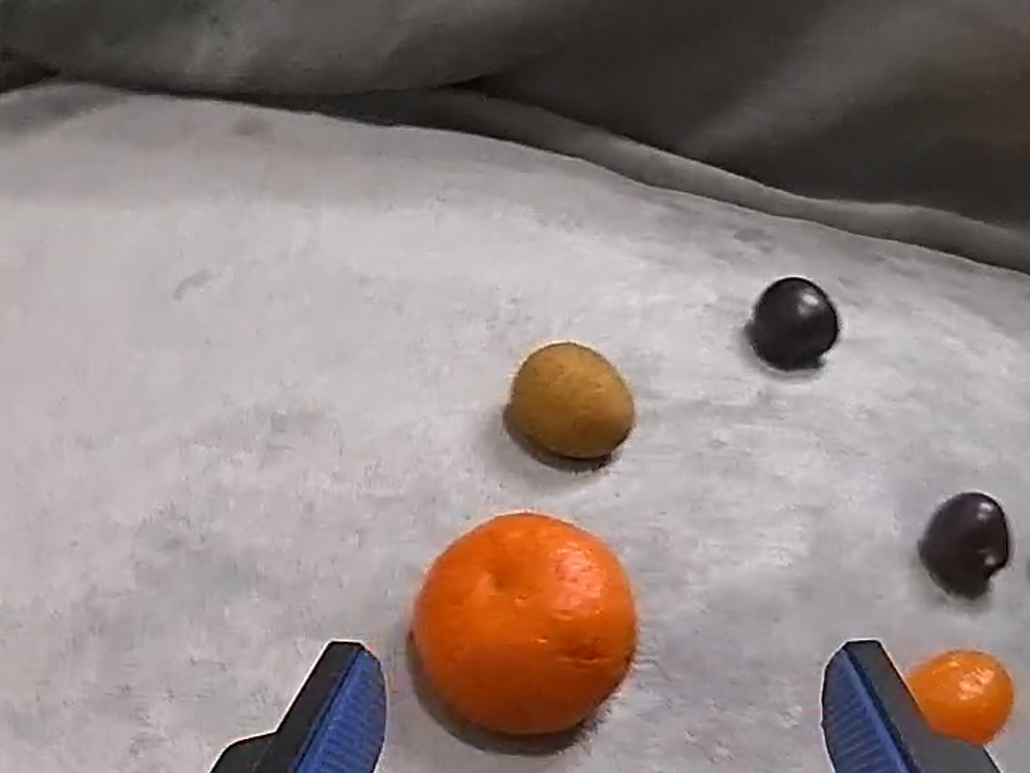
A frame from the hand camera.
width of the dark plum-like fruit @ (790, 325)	29 mm
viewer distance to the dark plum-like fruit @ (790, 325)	255 mm
